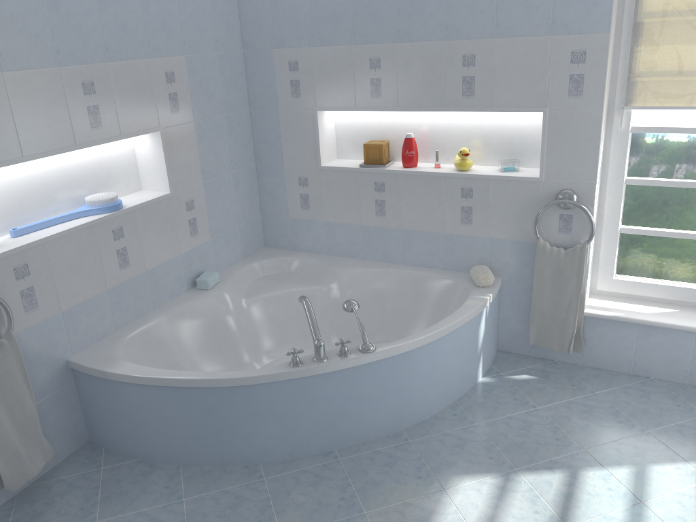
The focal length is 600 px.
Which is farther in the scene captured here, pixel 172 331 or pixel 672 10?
pixel 172 331

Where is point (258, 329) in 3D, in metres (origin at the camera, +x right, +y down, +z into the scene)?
(-0.50, 0.39, 3.40)

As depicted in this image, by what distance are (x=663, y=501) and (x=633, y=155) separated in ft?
5.20

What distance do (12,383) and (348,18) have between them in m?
2.33

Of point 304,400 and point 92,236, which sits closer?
point 304,400

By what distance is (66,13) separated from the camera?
2.48 meters

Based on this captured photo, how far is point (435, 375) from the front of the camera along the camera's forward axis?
9.24 feet

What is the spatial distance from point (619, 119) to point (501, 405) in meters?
1.49

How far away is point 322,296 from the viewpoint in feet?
11.5

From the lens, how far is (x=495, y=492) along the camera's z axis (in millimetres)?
2387

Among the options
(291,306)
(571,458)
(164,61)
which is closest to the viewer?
(571,458)

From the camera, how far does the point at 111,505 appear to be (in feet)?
8.01

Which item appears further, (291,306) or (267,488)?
(291,306)

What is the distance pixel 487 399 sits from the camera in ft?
9.76

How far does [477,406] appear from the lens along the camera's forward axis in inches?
115

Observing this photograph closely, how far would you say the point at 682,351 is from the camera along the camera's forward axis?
2959 millimetres

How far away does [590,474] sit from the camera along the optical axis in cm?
245

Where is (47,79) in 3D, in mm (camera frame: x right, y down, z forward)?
(-1215, -732, 2435)

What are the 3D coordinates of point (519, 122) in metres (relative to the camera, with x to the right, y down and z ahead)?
(0.89, -0.72, 3.12)

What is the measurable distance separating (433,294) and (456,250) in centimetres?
28

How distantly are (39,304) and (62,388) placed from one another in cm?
41

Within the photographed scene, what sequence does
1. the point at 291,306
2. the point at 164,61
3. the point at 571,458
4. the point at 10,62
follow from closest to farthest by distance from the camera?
the point at 10,62
the point at 571,458
the point at 164,61
the point at 291,306

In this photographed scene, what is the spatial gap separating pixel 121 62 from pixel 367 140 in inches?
55.8
